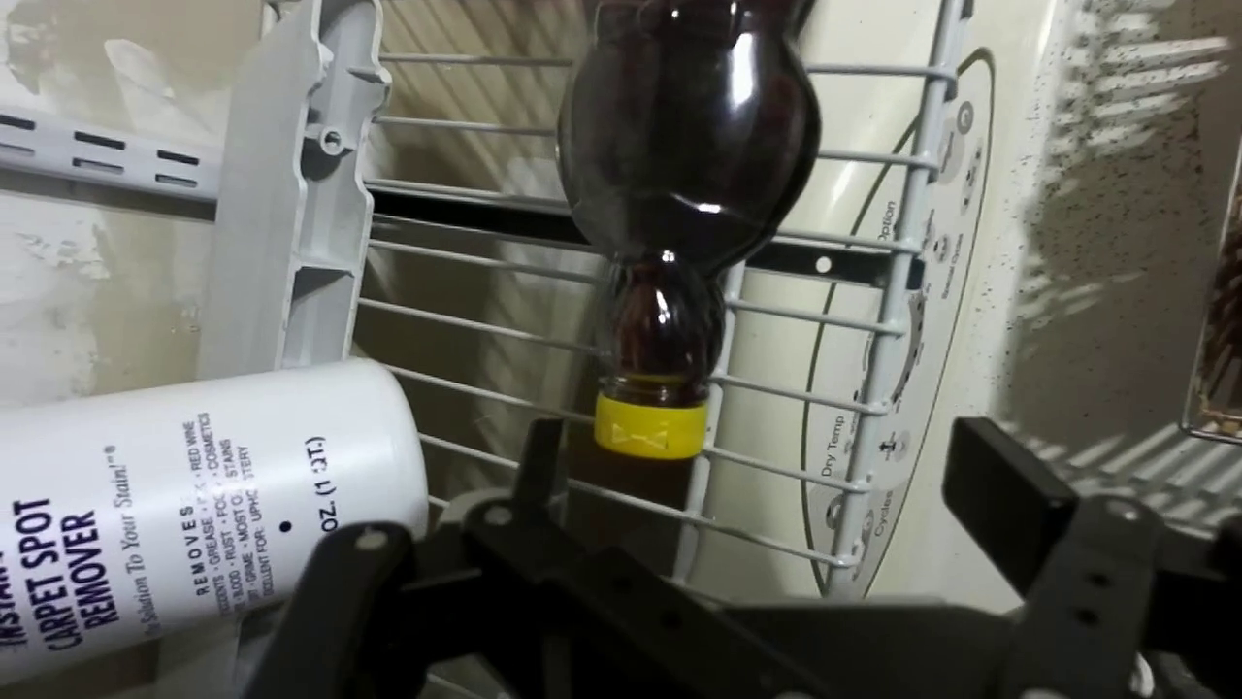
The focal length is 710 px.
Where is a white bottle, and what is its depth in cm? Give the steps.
Location: (179, 488)
Edge pixels: (180, 384), (219, 617)
Size in pixels = √((219 − 180)² + (617 − 384)²) = 236 px
Actual size ≈ 7.5 cm
Depth = focal length × actual size ÷ size in pixels = 710 × 7.5 ÷ 236 = 22.6 cm
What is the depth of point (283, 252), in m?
0.28
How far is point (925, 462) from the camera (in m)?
0.48
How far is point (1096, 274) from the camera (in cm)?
45.0
